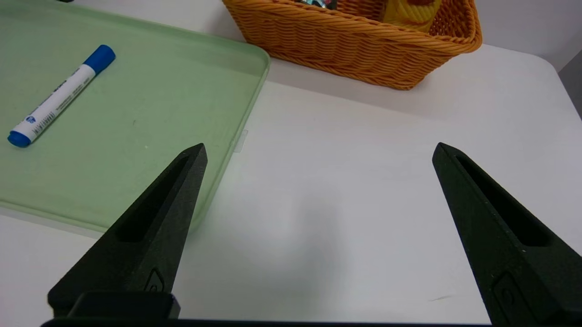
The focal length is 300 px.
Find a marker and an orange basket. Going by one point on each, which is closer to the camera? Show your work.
Marker: at (27, 131), depth ~ 25.7 cm
Orange basket: at (336, 41), depth ~ 32.2 cm
Compare the depths: 25.7 < 32.2
Closer: marker
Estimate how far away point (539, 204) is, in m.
0.291
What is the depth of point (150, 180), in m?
0.259
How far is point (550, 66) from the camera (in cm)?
44.9
